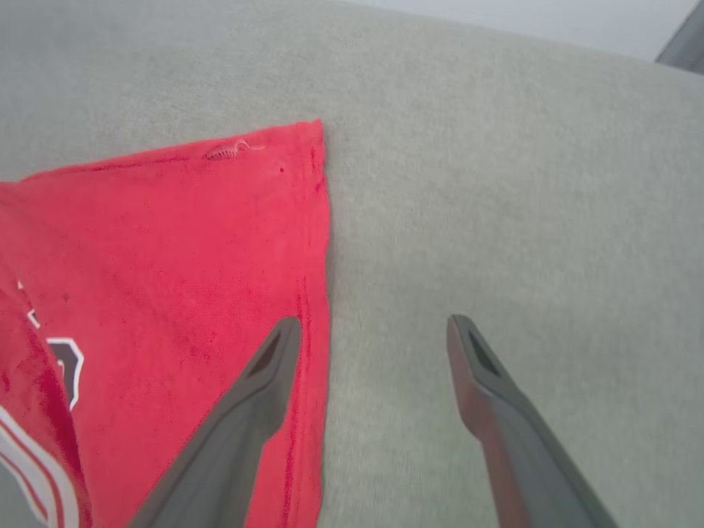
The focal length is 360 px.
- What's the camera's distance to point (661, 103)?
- 25.2 centimetres
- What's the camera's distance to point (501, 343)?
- 21.7 centimetres
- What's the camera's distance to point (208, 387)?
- 21.4 centimetres
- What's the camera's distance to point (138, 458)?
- 18.8 centimetres
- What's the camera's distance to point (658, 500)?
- 18.4 centimetres
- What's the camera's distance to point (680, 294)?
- 21.0 centimetres
